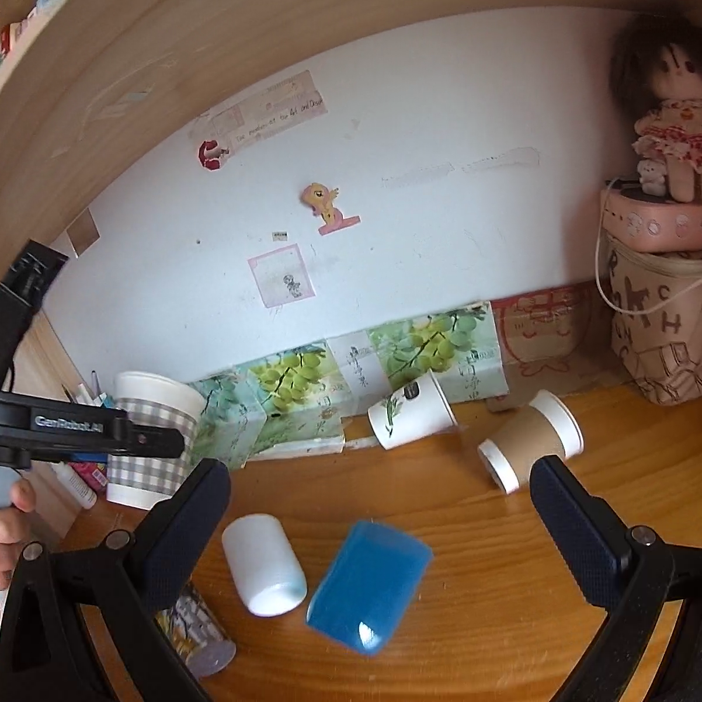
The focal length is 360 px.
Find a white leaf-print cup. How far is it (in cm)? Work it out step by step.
Position in the image: (410, 419)
Opposite edges: (373, 433), (446, 398)
Size in the image = sqrt((446 - 373)^2 + (433 - 398)^2) = 81 px
True size: about 8.6 cm
Depth = focal length * true size / size in the image = 360 * 8.6 / 81 = 38.2 cm
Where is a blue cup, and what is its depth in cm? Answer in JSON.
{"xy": [368, 589], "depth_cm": 22.2}
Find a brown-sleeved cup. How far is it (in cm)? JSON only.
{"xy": [530, 440], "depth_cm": 28.7}
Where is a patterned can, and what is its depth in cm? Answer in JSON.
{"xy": [197, 637], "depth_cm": 20.1}
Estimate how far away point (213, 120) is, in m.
0.320
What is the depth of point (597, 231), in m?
0.352
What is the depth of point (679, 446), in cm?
25.9
